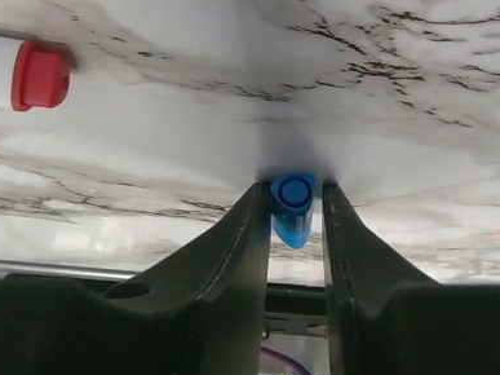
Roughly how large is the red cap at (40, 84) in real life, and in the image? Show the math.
Real size ≈ 1.1 cm
Endpoints: (40, 47), (40, 106)
Apparent size = 106 − 47 = 59 px
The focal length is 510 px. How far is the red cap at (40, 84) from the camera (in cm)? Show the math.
Distance from the camera = focal length × real size / apparent size = 510 × 1.1 / 59 = 9.5 cm
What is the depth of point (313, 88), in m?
0.104
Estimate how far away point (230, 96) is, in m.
0.109
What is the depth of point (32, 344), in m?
0.032
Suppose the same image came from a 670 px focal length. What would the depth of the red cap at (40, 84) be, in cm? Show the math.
Distance from the camera = focal length × real size / apparent size = 670 × 1.1 / 59 = 12.5 cm
